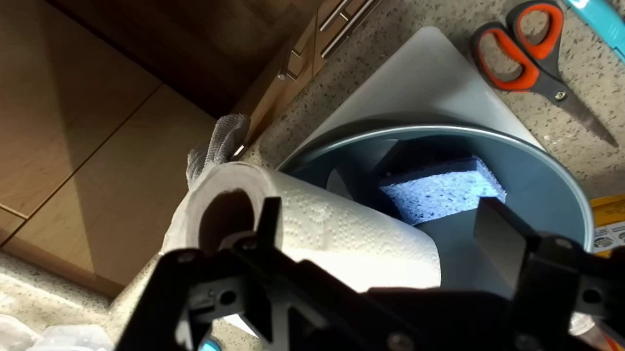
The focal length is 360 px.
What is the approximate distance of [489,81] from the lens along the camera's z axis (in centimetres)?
33.4

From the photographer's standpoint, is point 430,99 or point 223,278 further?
point 430,99

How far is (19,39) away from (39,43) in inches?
1.59

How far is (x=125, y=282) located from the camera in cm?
65.5

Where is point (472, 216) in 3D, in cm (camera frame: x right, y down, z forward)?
(16.2, 4.2, 36.8)

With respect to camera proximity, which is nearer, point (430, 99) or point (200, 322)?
point (200, 322)

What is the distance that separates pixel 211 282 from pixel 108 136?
0.880 meters

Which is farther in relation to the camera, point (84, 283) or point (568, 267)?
point (84, 283)

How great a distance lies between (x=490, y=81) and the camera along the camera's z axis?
0.334 meters

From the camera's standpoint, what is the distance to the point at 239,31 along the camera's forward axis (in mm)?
1119

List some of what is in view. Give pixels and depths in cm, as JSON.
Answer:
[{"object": "blue sponge", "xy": [444, 192], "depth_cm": 35.6}]

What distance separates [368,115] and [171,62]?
3.311 ft

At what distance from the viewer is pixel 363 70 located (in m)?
0.338

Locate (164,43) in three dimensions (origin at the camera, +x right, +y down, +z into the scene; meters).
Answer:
(-0.476, -0.422, 1.132)

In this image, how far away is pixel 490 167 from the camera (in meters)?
0.334

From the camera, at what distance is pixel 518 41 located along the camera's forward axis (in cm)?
30.5

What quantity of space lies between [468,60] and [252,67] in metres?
0.958

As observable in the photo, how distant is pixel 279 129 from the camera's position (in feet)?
1.251
